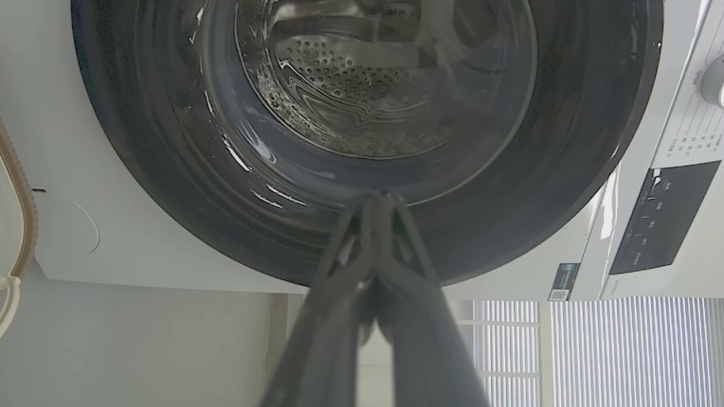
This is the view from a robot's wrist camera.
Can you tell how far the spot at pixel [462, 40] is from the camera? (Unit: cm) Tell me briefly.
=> Seen from the camera, the spot at pixel [462, 40] lies at a depth of 42.8 centimeters.
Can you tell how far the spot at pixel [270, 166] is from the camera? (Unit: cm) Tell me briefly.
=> Seen from the camera, the spot at pixel [270, 166] lies at a depth of 51.0 centimeters.
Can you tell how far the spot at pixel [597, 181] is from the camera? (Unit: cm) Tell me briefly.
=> Seen from the camera, the spot at pixel [597, 181] lies at a depth of 42.7 centimeters.
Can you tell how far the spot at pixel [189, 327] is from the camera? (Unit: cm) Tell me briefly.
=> Seen from the camera, the spot at pixel [189, 327] lies at a depth of 115.1 centimeters.
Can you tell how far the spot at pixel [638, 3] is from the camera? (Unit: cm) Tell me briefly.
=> Seen from the camera, the spot at pixel [638, 3] lies at a depth of 34.2 centimeters.
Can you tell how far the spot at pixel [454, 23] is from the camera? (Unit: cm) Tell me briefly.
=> Seen from the camera, the spot at pixel [454, 23] lies at a depth of 42.0 centimeters.
